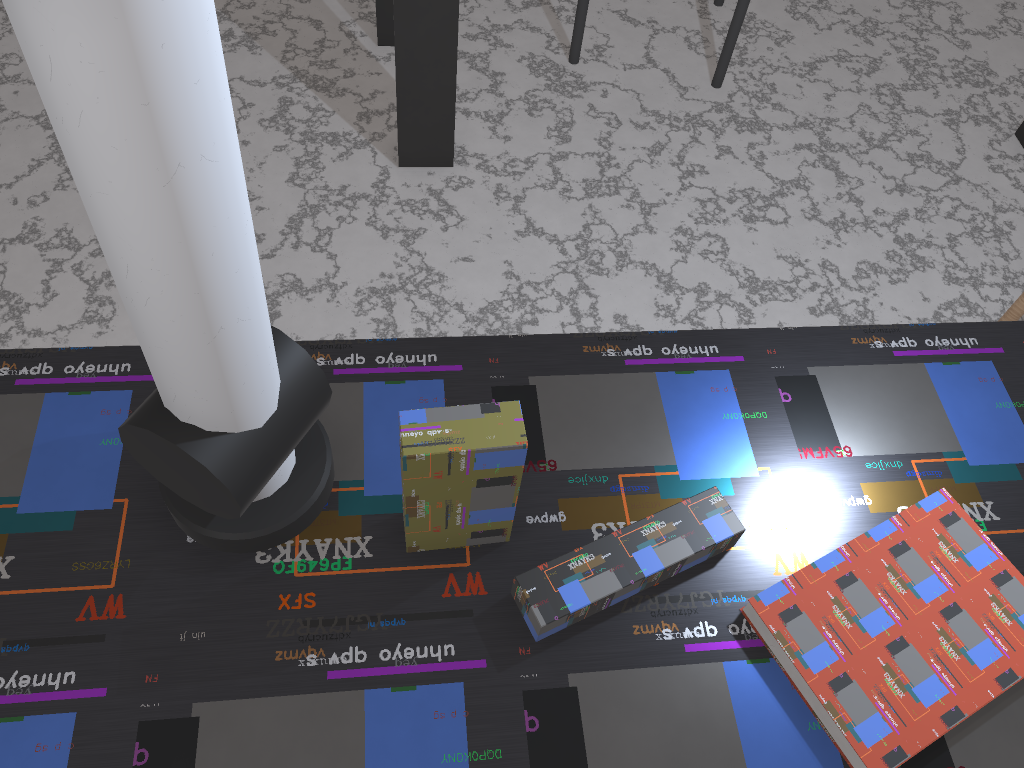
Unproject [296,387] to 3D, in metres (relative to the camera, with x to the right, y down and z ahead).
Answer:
(-0.165, 0.003, 0.660)

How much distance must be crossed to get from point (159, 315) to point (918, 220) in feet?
6.427

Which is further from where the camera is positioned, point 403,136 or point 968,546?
point 403,136

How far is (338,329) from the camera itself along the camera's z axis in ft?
5.630

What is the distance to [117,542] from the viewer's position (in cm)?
72.1

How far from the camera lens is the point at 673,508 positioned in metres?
0.741

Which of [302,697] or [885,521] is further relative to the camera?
[885,521]

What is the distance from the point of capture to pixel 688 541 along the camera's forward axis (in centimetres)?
72.4

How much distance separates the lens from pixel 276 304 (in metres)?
1.738

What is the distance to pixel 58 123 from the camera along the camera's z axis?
0.396 metres

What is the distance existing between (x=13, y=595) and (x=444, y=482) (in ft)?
1.196

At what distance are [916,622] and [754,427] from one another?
22.3 centimetres

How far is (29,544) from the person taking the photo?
2.341 ft

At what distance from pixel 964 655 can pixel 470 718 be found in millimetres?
404

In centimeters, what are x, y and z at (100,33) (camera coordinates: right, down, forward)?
(-16.5, -14.0, 34.5)

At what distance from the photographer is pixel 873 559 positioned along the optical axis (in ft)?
2.441
